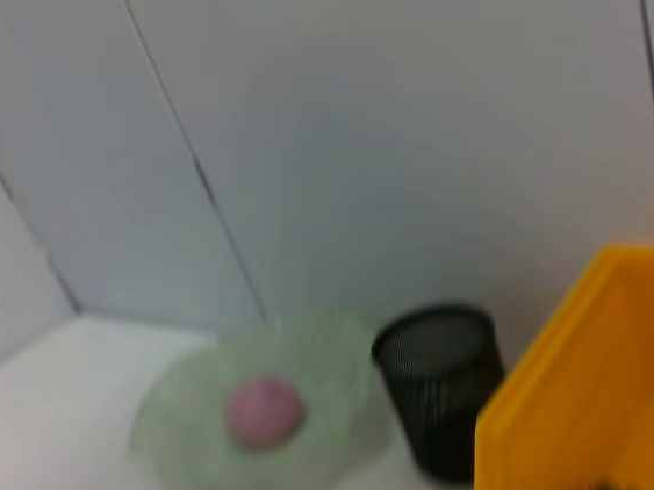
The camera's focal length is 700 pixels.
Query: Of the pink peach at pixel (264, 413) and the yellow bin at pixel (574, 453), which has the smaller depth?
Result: The yellow bin
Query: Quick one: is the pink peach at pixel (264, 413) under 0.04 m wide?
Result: No
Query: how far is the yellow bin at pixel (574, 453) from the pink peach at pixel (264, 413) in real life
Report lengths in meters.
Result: 0.245 m
